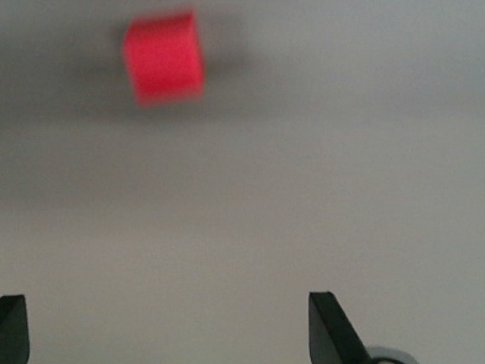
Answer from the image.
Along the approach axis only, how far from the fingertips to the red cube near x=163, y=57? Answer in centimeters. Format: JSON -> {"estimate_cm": 7.9}
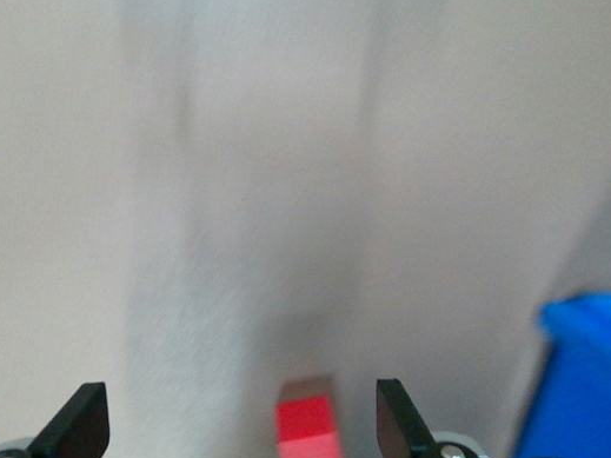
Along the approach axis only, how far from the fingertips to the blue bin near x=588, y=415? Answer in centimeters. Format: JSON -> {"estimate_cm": 8.8}
